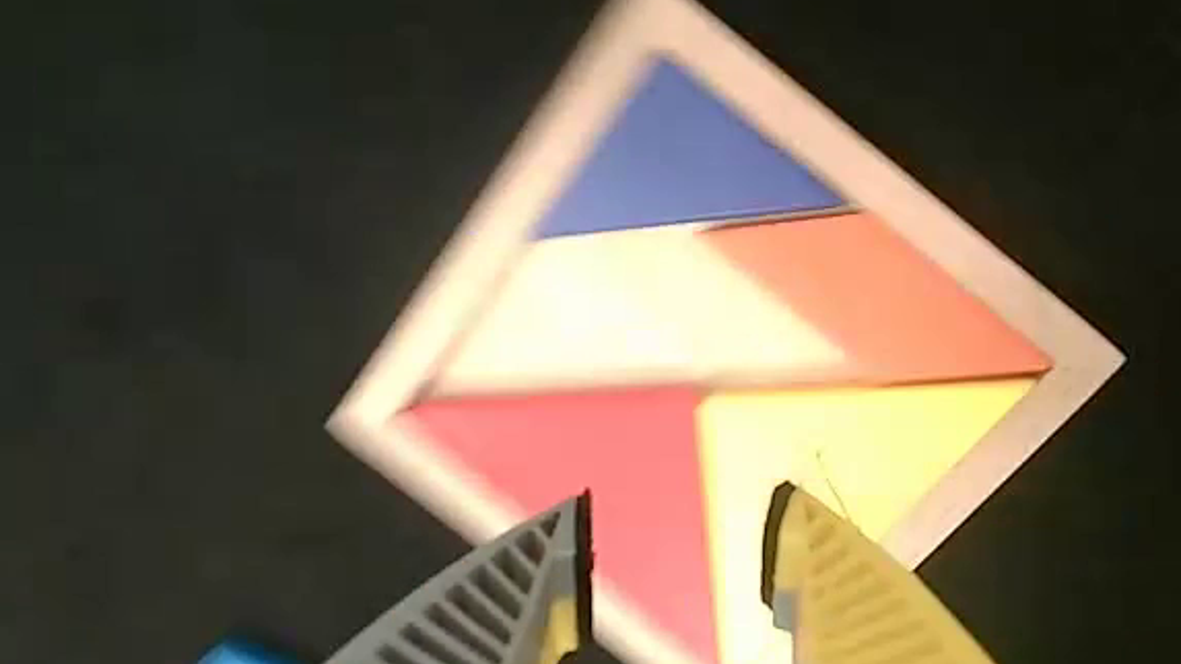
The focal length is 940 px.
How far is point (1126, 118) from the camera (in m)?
0.20
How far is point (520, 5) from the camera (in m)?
0.21
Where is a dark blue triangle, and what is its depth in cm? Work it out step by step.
Pixel: (670, 157)
Endpoints: (674, 63), (689, 221)
Size in the image = √((689 − 674)² + (221 − 63)²) = 159 px
True size ≈ 3.5 cm
Distance = focal length × true size ÷ size in the image = 940 × 3.5 ÷ 159 = 20.7 cm
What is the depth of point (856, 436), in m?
0.22
